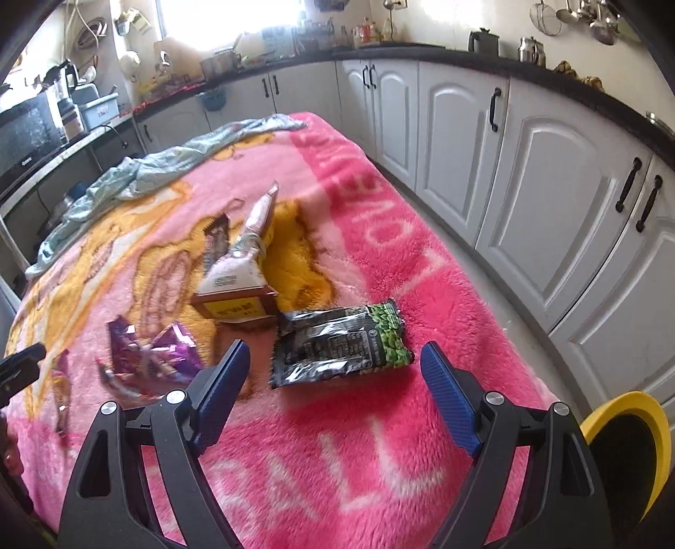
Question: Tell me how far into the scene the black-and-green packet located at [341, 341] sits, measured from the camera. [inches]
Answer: It's about 5.4in away.

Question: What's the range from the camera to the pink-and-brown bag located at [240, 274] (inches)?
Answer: It's roughly 6.1in from the lens.

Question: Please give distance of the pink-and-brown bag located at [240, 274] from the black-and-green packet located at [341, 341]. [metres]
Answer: About 0.075m apart.

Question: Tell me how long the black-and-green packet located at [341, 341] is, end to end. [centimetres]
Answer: I'd say 7.7cm.

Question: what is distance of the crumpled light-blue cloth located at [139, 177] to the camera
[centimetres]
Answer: I'd estimate 36.8cm.

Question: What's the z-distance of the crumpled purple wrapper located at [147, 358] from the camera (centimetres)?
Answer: 12.8cm from the camera.

